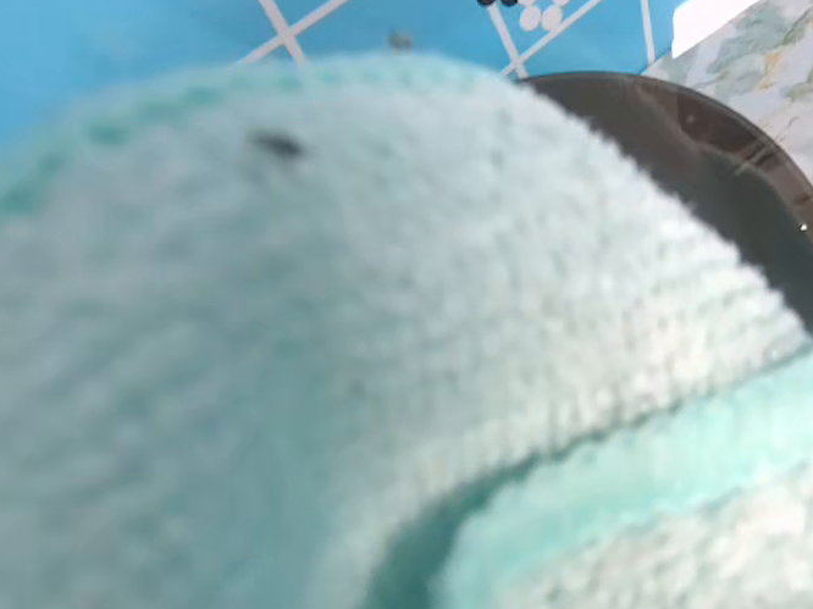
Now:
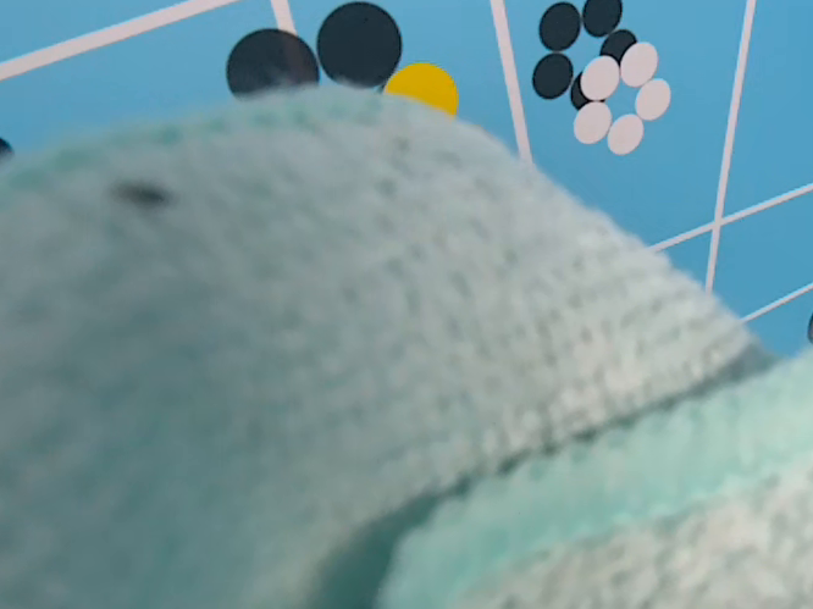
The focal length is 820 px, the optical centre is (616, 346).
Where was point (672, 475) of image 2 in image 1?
moved
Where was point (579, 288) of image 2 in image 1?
moved
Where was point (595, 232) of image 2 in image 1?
moved
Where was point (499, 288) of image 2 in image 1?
moved
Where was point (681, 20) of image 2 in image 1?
out of view
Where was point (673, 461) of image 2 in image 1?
moved
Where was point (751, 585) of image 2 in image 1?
moved
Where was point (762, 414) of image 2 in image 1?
moved
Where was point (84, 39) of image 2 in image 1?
out of view
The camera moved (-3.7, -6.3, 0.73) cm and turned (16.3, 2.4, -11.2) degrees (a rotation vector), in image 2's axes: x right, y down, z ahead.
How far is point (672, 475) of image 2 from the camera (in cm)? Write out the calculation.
In image 1: it moved, so can't triangulate
Depth by eye: about 6.0 cm
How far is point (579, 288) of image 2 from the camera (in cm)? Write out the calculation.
In image 1: it moved, so can't triangulate
Depth by eye: about 6.4 cm
